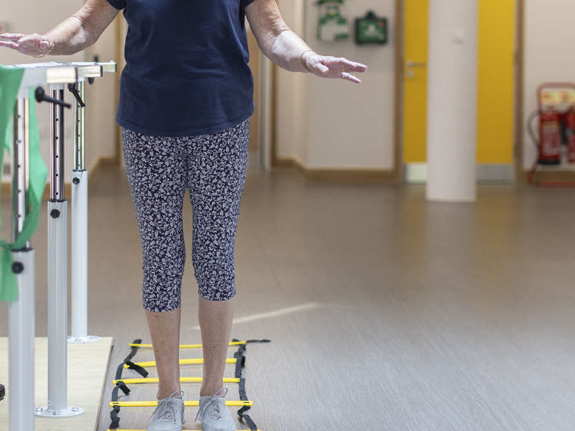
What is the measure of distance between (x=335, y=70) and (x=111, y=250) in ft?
13.3

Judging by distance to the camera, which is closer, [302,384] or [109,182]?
[302,384]

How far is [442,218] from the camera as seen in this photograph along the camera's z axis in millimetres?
8439

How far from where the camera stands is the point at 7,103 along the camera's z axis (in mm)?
2092

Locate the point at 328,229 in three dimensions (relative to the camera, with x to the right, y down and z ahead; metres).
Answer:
(0.26, 0.09, 7.62)

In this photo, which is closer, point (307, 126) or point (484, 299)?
point (484, 299)

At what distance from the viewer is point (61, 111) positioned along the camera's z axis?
8.50ft

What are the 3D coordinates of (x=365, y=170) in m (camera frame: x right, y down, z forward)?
(0.72, -0.42, 11.13)

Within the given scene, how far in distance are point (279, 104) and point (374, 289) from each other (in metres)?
7.73

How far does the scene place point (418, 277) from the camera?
229 inches

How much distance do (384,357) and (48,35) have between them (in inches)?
74.6

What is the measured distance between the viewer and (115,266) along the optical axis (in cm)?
588

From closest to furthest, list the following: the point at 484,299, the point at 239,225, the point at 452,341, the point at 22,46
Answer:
the point at 22,46 < the point at 452,341 < the point at 484,299 < the point at 239,225

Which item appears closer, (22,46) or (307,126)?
(22,46)

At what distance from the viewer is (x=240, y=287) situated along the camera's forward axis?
541 centimetres

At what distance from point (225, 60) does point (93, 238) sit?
4172mm

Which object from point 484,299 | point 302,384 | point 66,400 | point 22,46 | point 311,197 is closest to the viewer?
point 22,46

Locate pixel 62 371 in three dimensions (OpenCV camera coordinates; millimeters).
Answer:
(-567, 394, 2987)

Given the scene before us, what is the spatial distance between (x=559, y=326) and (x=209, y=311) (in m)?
2.07

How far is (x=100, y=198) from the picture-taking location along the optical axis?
9.29m

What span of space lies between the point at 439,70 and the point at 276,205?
71.2 inches

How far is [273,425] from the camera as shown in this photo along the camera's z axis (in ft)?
10.6

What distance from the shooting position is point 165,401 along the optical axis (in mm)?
3031
